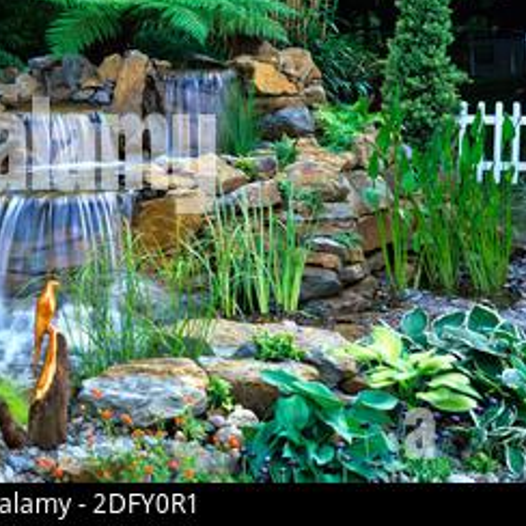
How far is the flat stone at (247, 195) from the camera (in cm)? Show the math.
Edge pixels: (219, 201), (281, 192)
Physical span ≈ 31.1 cm
Span in the image = √((281 - 219)² + (201 - 192)²) = 63 px
Focal length ≈ 1130 px
Depth = focal length × physical span / span in the image = 1130 × 31.1 / 63 = 557.8 cm
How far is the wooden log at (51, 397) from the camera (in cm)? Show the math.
Edge pixels: (57, 331), (47, 449)
Physical span ≈ 36.9 cm
Span in the image = √((57 - 47)² + (449 - 331)²) = 118 px
Depth = focal length × physical span / span in the image = 1130 × 36.9 / 118 = 353.4 cm
